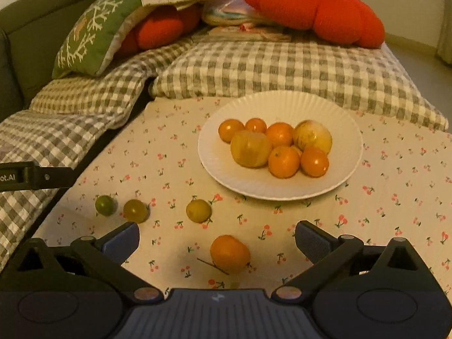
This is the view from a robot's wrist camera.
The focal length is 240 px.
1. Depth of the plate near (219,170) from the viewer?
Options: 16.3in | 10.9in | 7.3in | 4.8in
10.9in
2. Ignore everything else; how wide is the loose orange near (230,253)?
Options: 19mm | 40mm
40mm
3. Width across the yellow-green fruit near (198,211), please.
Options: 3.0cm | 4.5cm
3.0cm
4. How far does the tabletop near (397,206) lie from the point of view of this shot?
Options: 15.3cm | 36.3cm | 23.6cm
23.6cm
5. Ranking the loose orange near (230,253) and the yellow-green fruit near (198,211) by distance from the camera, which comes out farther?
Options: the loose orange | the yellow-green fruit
the yellow-green fruit
